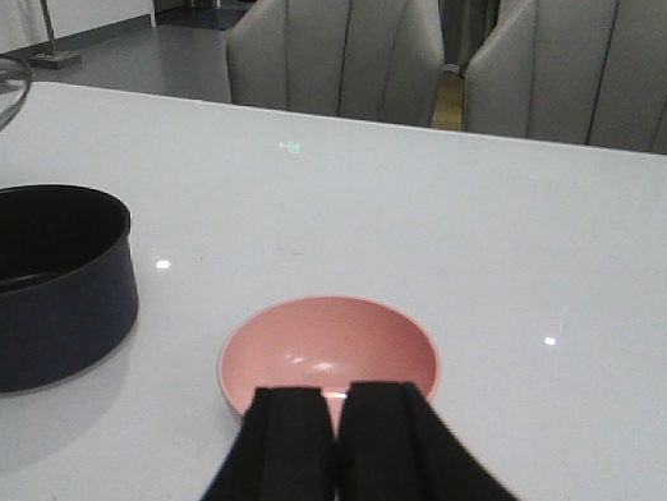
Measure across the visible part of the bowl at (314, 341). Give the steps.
Real size ≈ 13.2 cm
Edge pixels: (219, 361), (438, 361)
Apparent size = 438 - 219 = 219 px
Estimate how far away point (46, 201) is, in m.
0.53
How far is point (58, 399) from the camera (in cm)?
43.4
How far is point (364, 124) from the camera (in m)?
0.92
